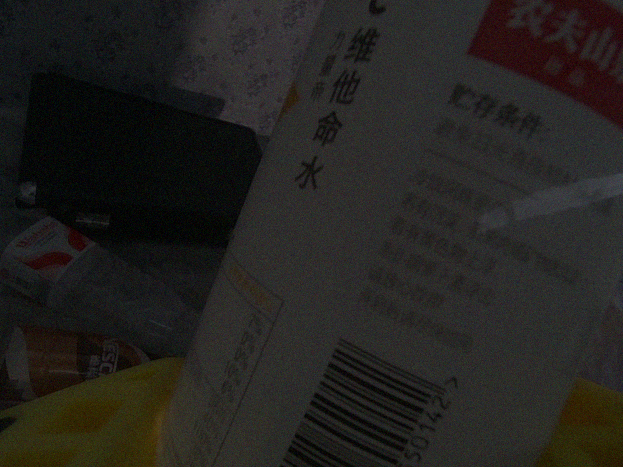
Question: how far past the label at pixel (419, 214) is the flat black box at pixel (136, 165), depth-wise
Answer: 38.9 cm

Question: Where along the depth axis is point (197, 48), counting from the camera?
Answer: 55.1 cm

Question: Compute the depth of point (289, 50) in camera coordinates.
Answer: 62.5 cm

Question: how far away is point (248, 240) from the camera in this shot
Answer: 6.4 cm

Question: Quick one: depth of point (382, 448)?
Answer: 5.2 cm

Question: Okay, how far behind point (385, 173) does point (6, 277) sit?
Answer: 27.8 cm

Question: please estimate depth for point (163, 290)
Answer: 39.1 cm

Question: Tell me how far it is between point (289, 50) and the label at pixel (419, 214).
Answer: 65.0 cm

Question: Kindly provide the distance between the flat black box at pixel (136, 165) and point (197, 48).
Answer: 22.4 cm

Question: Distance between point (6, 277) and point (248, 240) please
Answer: 37.3 cm

